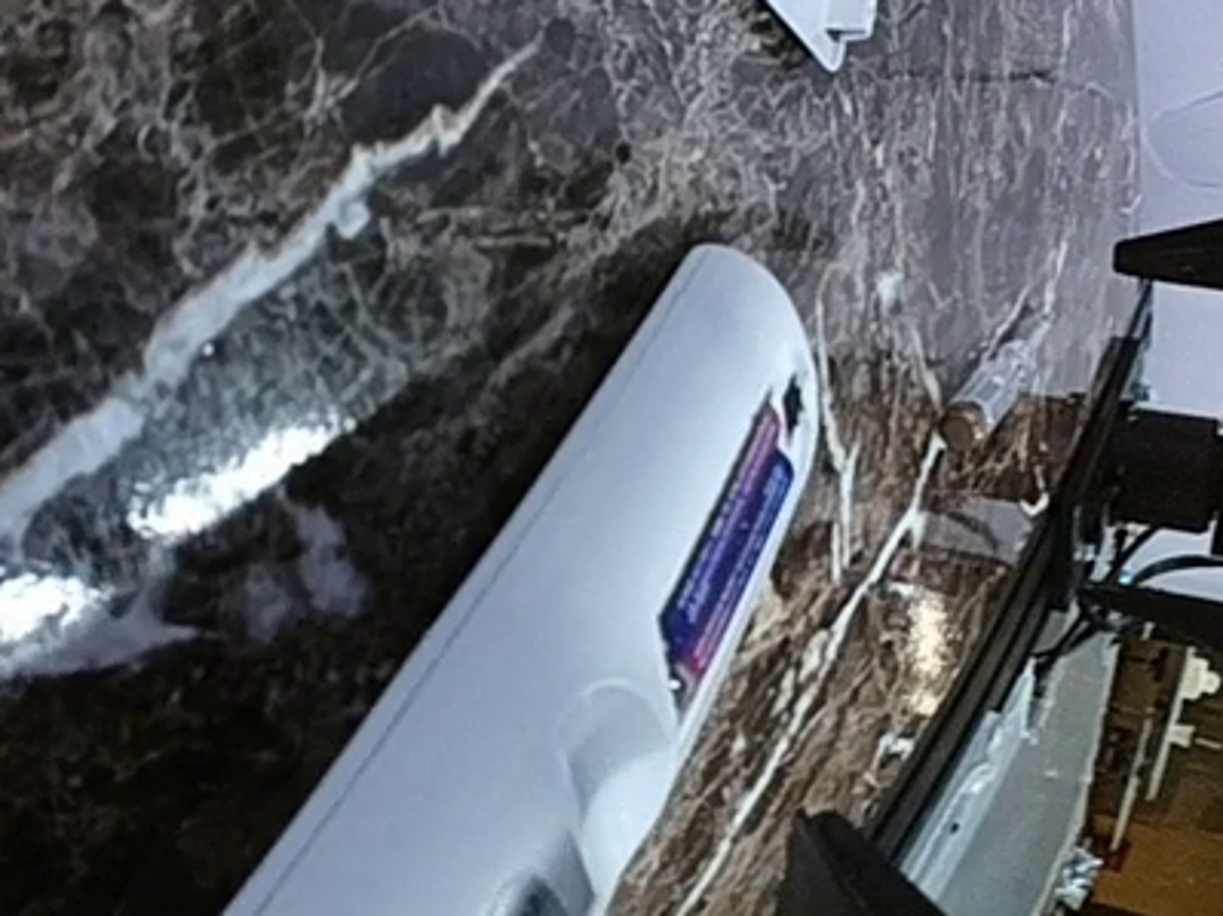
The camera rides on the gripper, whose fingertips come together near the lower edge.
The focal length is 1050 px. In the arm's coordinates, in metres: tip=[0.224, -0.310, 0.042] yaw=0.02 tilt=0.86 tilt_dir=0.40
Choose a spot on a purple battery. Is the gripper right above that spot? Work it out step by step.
Purple battery: at (727, 562)
Spot straight below the gripper: (493, 877)
Offset right in the image ≈ 0.046 m
Offset up in the image ≈ 0.019 m
Image right, in the arm's axes = (cos(yaw), sin(yaw)) = (cos(0.02), sin(0.02)) = (1.000, 0.020)
Image up, in the arm's axes = (-sin(yaw), cos(yaw)) = (-0.020, 1.000)
Move = offset right × image right + offset up × image up = 0.046 × (1.000, 0.020) + 0.019 × (-0.020, 1.000) = (0.046, 0.020) m
Target = tip + move = (0.224, -0.310) + (0.046, 0.020) = (0.270, -0.290) m
Length of the move = √(0.046² + 0.020²) = 0.050 m
Lined up (within 0.02 m)? 0.050 ≥ 0.02, so no
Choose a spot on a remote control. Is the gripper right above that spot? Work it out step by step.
Remote control: at (525, 715)
Spot straight below the gripper: (493, 877)
Offset right in the image ≈ 0.007 m
Offset up in the image ≈ 0.015 m
Image right, in the arm's axes = (cos(yaw), sin(yaw)) = (cos(0.02), sin(0.02)) = (1.000, 0.020)
Image up, in the arm's axes = (-sin(yaw), cos(yaw)) = (-0.020, 1.000)
Move = offset right × image right + offset up × image up = 0.007 × (1.000, 0.020) + 0.015 × (-0.020, 1.000) = (0.007, 0.015) m
Target = tip + move = (0.224, -0.310) + (0.007, 0.015) = (0.231, -0.295) m
Length of the move = √(0.007² + 0.015²) = 0.017 m
Lined up (within 0.02 m)? 0.017 < 0.02, so yes
